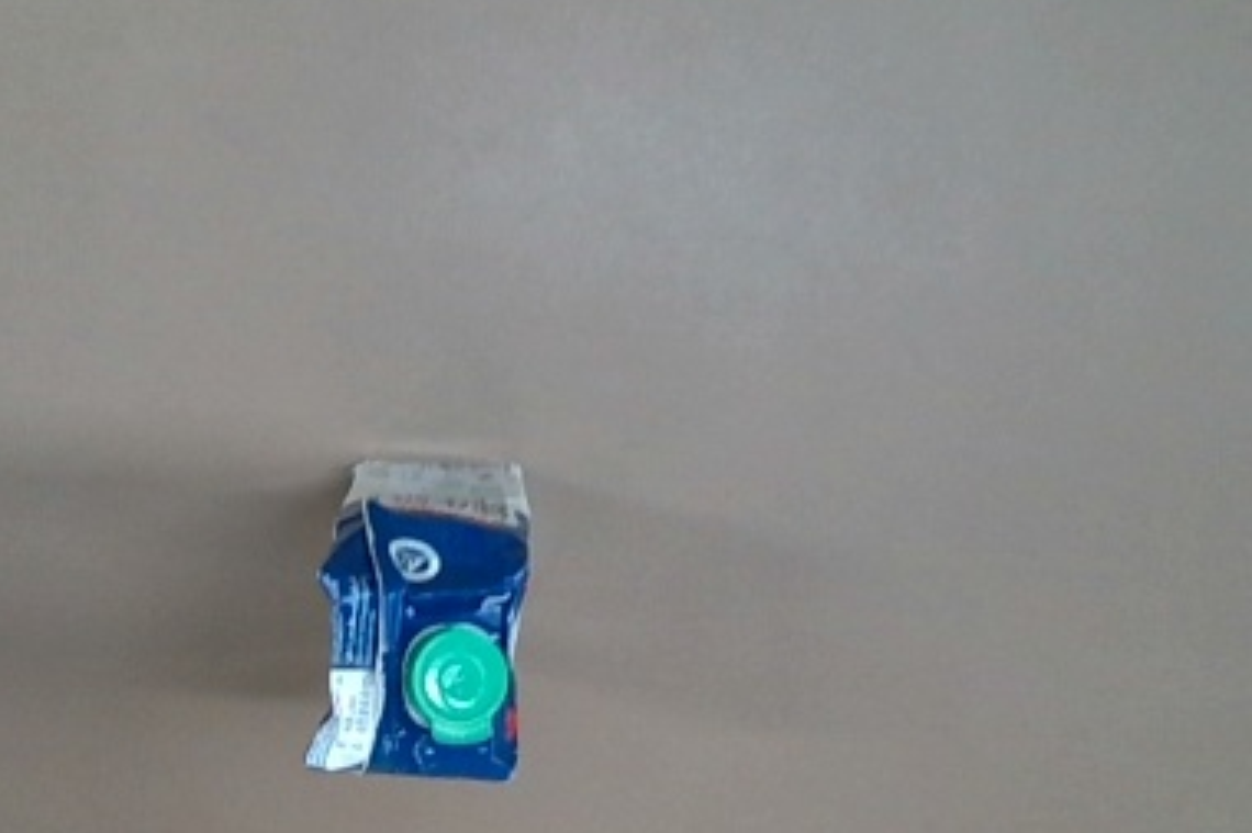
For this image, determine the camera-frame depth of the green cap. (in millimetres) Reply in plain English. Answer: Maybe 389 millimetres.
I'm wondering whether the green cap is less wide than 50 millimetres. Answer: Yes.
